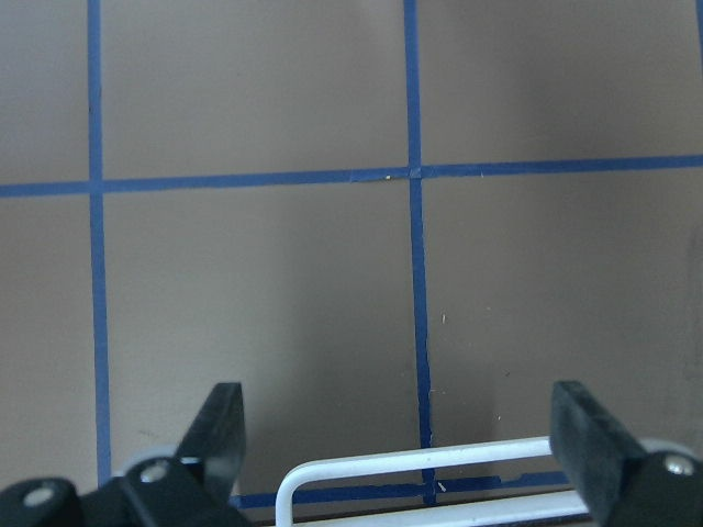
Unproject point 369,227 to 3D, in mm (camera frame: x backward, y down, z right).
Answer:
(-394, -26, 7)

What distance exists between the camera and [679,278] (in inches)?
15.78

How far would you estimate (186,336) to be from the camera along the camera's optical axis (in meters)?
0.385

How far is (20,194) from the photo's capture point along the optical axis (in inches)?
15.19

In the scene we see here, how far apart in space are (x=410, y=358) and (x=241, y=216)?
0.551 feet

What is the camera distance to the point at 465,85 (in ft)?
1.320

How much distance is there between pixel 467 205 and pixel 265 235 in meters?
0.157

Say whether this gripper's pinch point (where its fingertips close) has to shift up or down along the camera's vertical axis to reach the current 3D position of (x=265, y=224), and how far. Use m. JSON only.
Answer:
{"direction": "up", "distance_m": 0.067}

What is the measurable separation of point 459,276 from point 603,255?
11.4 cm

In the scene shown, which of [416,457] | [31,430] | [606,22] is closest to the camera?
[416,457]

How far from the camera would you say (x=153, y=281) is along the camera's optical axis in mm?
386

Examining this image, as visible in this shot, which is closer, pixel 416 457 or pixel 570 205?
pixel 416 457

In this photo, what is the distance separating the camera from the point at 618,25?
41.0 centimetres

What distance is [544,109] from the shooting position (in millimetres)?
404

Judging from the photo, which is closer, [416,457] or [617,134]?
[416,457]

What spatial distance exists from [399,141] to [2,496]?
0.348 m

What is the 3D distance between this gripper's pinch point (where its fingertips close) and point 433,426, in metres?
0.249

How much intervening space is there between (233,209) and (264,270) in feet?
0.172

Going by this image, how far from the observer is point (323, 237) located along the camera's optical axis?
1.288 feet

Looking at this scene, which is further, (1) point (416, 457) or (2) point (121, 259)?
(2) point (121, 259)

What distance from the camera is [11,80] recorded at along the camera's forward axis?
390 millimetres

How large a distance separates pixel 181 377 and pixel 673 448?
14.94 inches

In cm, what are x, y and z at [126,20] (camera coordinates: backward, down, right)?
(-39.5, -18.7, -18.0)

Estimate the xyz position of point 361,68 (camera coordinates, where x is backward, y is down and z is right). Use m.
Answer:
(-0.400, -0.151, 0.001)

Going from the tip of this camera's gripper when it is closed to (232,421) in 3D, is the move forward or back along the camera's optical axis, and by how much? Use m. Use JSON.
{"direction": "back", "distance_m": 0.027}

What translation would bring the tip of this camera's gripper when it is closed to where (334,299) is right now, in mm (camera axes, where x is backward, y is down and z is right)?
(-231, -10, -31)

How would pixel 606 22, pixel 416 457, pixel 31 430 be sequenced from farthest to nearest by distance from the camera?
pixel 606 22, pixel 31 430, pixel 416 457
